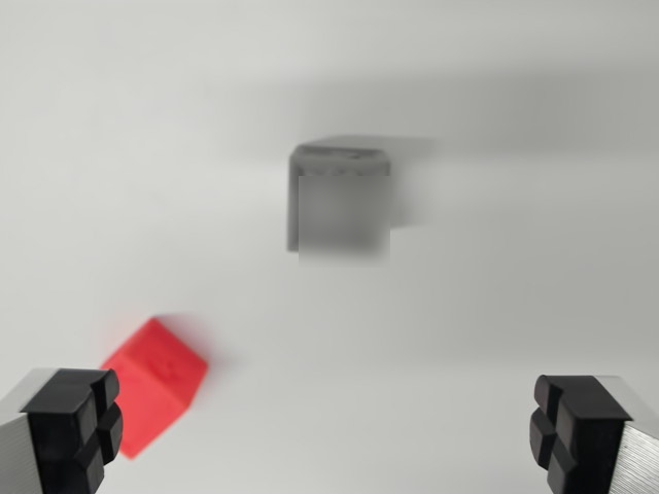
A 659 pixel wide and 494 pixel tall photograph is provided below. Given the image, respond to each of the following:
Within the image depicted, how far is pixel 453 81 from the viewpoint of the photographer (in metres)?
0.314

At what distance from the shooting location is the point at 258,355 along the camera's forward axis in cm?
36.6

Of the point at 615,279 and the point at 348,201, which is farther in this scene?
the point at 615,279

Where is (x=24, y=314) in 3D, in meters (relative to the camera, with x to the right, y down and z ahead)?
(-0.214, 0.045, 0.358)

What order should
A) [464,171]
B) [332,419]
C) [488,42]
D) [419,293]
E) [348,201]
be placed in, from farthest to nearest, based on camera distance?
1. [332,419]
2. [419,293]
3. [464,171]
4. [488,42]
5. [348,201]

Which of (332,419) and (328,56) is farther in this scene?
(332,419)

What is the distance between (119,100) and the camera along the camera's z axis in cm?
31.8

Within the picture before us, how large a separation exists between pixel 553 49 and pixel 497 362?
0.206 metres

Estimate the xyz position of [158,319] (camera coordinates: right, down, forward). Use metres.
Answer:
(-0.123, 0.049, 0.359)

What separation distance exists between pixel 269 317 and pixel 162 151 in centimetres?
12.8

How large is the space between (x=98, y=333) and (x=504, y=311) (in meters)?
0.279

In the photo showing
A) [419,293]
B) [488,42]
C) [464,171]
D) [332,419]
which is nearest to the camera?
[488,42]

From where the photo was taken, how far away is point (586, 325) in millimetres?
359

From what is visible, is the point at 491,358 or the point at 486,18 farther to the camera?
the point at 491,358

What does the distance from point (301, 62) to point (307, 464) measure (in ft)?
0.932

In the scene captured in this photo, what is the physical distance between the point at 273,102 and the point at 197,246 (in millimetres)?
106

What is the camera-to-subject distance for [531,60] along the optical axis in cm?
31.0

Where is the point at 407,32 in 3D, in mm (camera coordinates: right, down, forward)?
(41, -126, 306)

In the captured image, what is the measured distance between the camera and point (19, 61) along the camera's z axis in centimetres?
31.2

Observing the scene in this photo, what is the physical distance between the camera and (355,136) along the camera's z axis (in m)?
0.323

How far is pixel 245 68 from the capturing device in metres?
0.312

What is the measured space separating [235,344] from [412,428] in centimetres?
14.3

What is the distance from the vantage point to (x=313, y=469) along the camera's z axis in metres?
0.393
